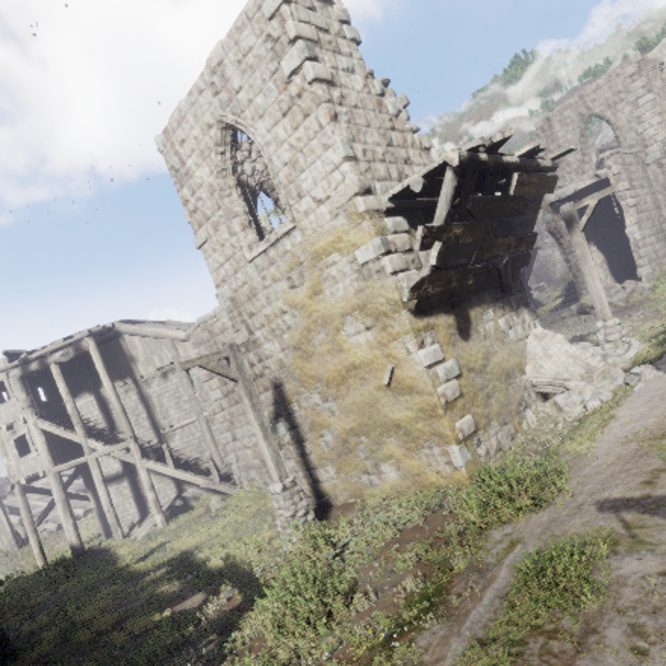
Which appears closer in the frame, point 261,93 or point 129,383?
point 261,93

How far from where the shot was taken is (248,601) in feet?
32.5

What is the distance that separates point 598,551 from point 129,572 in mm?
15951

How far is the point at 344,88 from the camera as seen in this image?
11069 mm

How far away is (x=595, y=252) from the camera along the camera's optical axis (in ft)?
90.8

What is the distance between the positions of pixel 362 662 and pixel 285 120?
10.5 m

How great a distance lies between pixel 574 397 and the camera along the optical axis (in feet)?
37.5

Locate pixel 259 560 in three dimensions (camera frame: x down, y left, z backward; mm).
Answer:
(5945, 1905, -12102)

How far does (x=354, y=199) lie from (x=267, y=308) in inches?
161

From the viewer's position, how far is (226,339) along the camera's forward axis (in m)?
17.0

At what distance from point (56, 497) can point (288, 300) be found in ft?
61.2

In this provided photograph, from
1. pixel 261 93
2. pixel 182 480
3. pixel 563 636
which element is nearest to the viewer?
pixel 563 636

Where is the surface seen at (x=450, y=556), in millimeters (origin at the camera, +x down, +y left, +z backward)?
(3617, -1900, -7398)

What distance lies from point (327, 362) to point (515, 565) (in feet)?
22.2

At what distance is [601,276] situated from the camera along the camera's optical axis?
2763 centimetres

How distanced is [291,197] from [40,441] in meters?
19.8

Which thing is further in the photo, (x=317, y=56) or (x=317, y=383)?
(x=317, y=383)

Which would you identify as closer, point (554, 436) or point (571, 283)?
point (554, 436)

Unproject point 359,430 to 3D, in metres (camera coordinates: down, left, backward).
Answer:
(2.42, -0.66, -11.66)

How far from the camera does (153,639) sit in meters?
8.97

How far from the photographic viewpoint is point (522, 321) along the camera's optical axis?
44.4 ft

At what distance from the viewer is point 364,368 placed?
438 inches

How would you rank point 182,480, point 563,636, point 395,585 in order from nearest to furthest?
point 563,636 < point 395,585 < point 182,480
